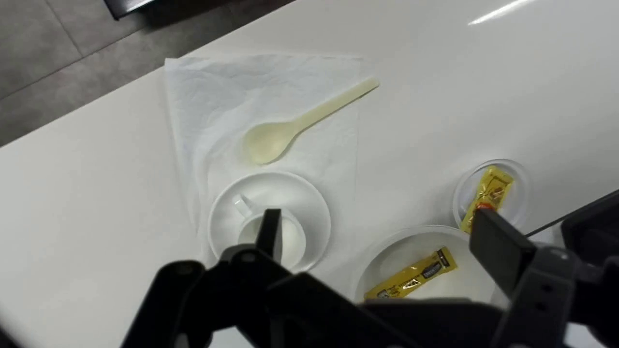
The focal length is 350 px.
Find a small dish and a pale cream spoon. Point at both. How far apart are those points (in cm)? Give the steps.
Small dish: pixel (522, 188), depth ≈ 39.5 cm
Pale cream spoon: pixel (295, 126), depth ≈ 34.6 cm
Difference across the image ≈ 25.7 cm
Depth difference = 39.5 - 34.6 = 4.9 cm
Distance = sqrt(difference across the image^2 + depth difference^2) = sqrt(25.7^2 + 4.9^2) = 26.2 cm
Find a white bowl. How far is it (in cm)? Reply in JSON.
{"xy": [386, 261], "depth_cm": 40.0}
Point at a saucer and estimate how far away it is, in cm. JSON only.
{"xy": [314, 203], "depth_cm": 36.8}
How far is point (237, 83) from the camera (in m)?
0.33
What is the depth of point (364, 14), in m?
0.33
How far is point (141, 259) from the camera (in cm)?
36.8
